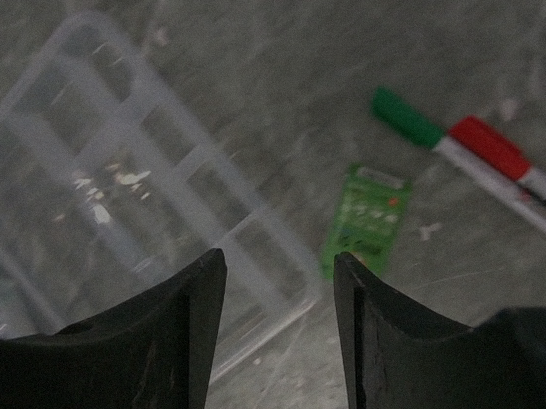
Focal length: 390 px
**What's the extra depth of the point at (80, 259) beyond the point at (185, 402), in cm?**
16.8

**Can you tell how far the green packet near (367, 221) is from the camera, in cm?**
19.5

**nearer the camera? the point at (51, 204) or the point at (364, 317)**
point at (364, 317)

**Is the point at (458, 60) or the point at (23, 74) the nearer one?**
point at (458, 60)

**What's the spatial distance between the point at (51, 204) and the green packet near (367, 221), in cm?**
20.9

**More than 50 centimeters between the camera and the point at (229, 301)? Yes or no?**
no

